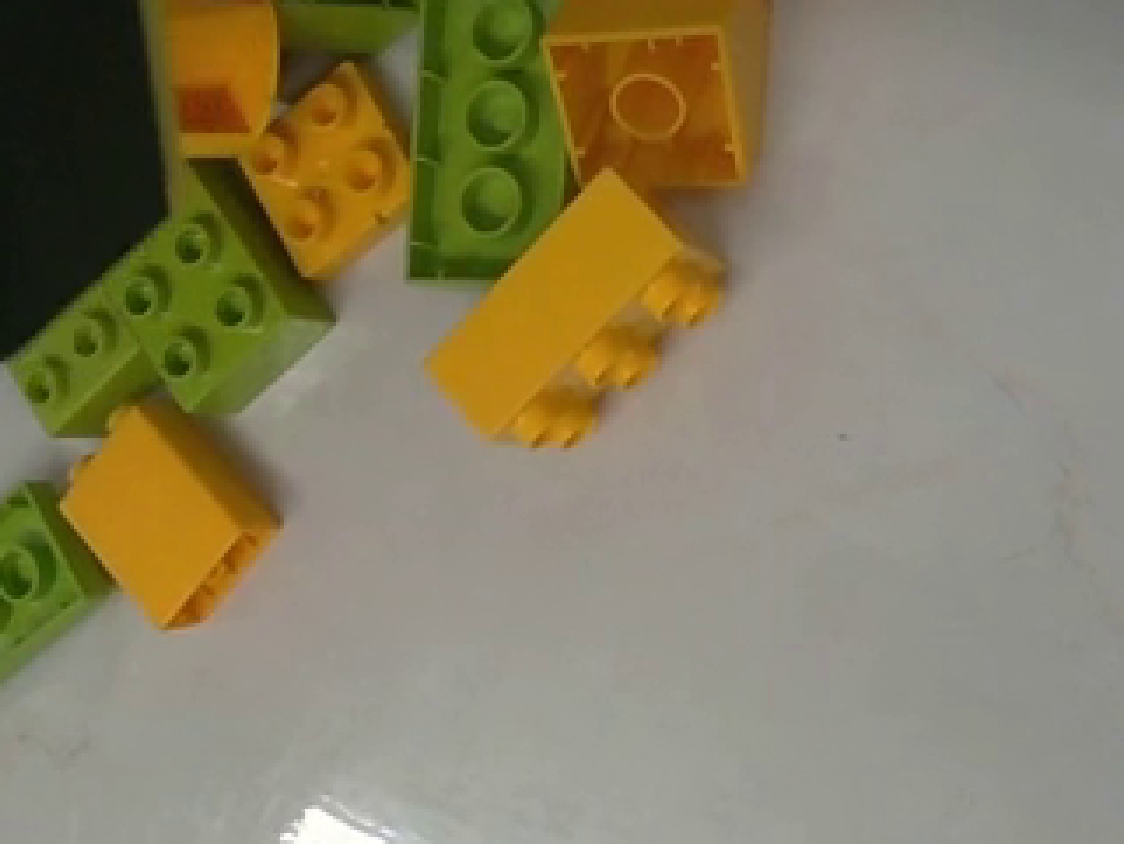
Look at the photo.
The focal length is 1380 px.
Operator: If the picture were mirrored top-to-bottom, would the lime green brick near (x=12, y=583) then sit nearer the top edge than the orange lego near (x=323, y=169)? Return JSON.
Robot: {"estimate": "yes"}
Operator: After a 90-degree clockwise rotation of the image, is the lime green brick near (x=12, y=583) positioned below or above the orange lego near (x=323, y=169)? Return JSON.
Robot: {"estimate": "above"}
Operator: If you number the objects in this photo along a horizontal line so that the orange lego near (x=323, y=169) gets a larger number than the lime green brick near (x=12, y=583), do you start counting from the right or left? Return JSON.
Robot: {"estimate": "left"}
